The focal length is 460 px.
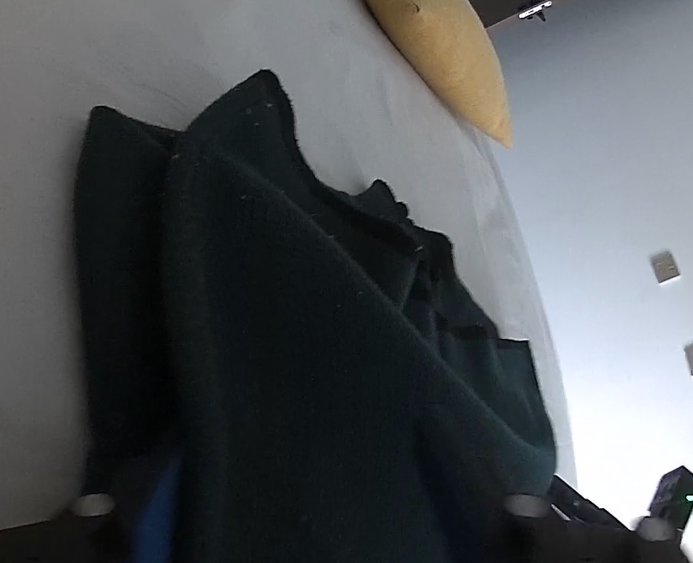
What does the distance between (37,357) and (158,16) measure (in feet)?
0.66

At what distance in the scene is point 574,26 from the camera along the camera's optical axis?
2.03 meters

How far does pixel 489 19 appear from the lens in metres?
2.30

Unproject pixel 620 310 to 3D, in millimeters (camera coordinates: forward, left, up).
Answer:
(1516, -1047, -98)

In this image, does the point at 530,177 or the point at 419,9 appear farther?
the point at 530,177

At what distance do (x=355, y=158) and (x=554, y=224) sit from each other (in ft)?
5.56

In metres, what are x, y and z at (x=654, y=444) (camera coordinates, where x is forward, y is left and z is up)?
(1.270, -1.099, -0.550)

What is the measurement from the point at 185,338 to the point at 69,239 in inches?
2.19

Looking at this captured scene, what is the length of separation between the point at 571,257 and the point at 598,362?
0.44 m

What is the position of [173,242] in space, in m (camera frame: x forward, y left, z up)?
(0.142, 0.056, 0.013)

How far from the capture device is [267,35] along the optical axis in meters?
0.31

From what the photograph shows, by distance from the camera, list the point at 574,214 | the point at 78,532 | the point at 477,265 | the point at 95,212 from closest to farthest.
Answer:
the point at 78,532 < the point at 95,212 < the point at 477,265 < the point at 574,214

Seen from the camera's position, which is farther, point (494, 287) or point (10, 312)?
point (494, 287)

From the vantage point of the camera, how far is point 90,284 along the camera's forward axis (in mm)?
133

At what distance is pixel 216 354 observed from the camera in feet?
0.45

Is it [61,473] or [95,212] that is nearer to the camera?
[61,473]

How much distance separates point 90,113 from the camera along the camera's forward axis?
0.15 meters

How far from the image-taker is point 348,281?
0.18 metres

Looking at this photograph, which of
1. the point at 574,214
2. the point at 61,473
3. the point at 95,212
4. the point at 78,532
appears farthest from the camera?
the point at 574,214

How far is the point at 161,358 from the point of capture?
0.14 m

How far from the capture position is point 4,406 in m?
0.10

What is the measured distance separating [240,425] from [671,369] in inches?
67.29

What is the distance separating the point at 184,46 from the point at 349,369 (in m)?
0.20
